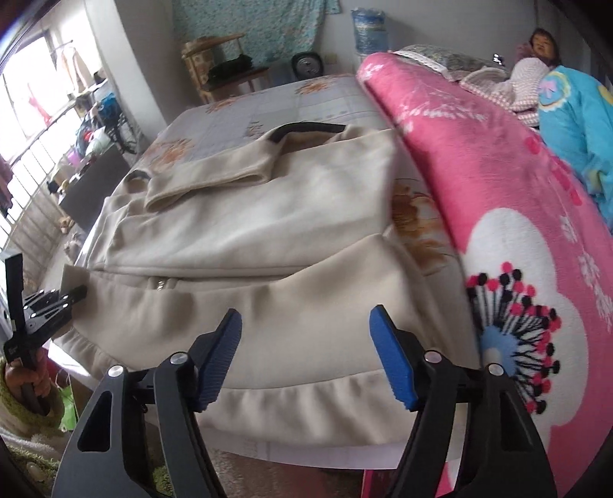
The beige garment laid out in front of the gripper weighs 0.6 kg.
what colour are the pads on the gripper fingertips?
The fingertip pads are blue.
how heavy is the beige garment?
0.6 kg
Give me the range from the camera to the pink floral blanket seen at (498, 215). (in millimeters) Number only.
161
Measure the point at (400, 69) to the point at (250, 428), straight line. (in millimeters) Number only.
707
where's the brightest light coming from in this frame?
The brightest light comes from the upper left, where it's blown out.
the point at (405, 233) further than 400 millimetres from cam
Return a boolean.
false
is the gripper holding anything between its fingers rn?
No, they're empty.
